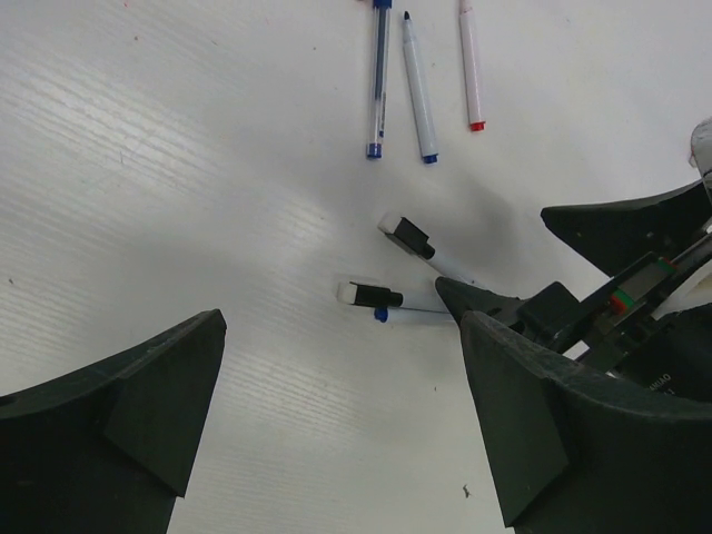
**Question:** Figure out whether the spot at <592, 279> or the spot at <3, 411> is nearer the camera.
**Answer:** The spot at <3, 411>

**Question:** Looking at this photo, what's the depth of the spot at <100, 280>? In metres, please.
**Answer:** 0.205 m

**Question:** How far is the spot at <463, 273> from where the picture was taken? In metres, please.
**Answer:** 0.291 m

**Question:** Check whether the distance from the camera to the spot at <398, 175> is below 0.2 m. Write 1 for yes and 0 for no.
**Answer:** 0

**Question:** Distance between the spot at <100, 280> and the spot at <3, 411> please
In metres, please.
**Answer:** 0.152 m

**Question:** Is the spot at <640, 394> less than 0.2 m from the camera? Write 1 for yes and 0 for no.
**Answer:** 1

